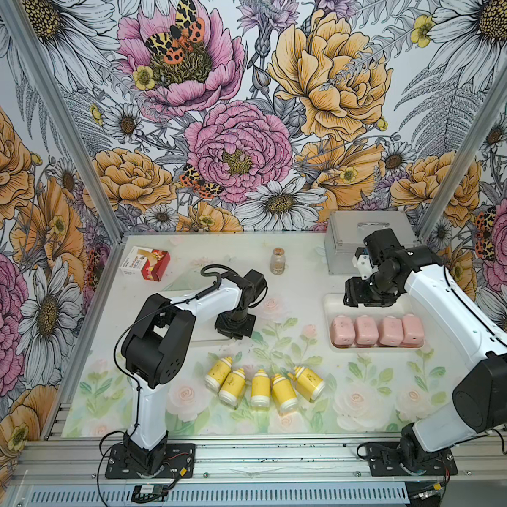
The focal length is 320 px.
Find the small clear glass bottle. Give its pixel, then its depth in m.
(278, 256), 1.055 m
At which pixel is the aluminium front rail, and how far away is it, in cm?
(278, 459), 77.3 cm
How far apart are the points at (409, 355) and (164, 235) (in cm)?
96.0
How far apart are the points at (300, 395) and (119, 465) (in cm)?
46.3
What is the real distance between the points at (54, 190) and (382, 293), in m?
0.90
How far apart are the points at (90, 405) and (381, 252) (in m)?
0.81
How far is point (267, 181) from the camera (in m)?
1.10
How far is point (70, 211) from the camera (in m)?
0.97
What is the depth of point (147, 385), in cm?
53.8
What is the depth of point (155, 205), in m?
1.17
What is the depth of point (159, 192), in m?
1.13
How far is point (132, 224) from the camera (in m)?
1.25
